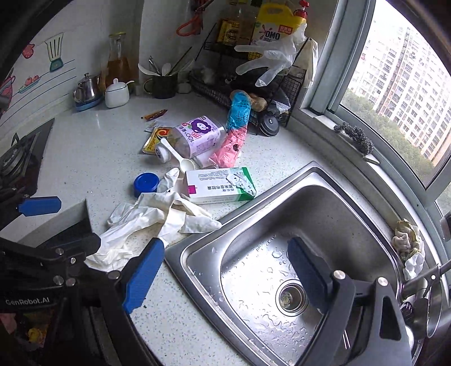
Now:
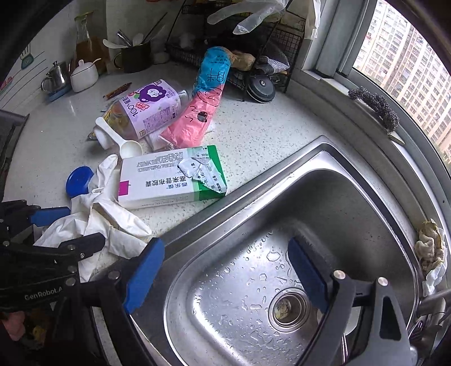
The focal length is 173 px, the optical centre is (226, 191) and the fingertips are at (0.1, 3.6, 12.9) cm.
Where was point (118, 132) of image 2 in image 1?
[176, 151]
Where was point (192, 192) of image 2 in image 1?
[237, 194]
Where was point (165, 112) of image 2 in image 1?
[210, 142]
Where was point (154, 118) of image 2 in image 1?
[203, 145]
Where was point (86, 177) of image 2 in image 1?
[155, 181]
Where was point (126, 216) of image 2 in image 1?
[195, 207]
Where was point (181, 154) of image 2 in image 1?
[226, 171]
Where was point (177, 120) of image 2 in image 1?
[219, 148]
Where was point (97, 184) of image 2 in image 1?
[167, 186]
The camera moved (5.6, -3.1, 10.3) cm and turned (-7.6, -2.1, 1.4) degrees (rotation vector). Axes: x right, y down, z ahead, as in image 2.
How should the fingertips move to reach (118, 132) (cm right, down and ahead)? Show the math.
Match in image 1: (176, 151)
Lens distortion: too large to triangulate
Depth by eye ≈ 17.4 cm
Right of the camera ≈ -13.5 cm
Down from the camera ≈ -7.3 cm
From the fingertips = (right, down, depth) - fingertips = (-13.5, -7.3, 17.4) - (0.1, 3.6, 12.9) = (-13.6, -10.9, 4.5) cm
Between the fingers? no
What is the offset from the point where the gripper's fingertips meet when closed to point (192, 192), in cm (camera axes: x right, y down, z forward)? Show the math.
Match in image 1: (237, 194)
Lens distortion: small
With the camera's turn undone = (237, 194) rotated by (7.6, 2.1, -1.4) degrees = (243, 171)
Shift in x = 243 - 192 = 51 px
Pixels from centre = 243 - 226 = 17 px
Depth = (focal length · move right - pixels from centre · move ahead) / shift = (173 · 5.6 - 17 · 10.3) / 51 = (968.8 - 175.1) / 51 = 793.7 / 51 = 15.6 cm
Right of the camera = (x - centre x) · depth / focal length = (192 - 226) · 15.6 / 173 = -3.1 cm
Down from the camera = (y - centre y) · depth / focal length = (192 - 191) · 15.6 / 173 = 0.1 cm
From the fingertips = (right, down, depth) - fingertips = (-3.1, 0.1, 15.6) - (0.1, 3.6, 12.9) = (-3.2, -3.5, 2.7) cm
Between the fingers? no
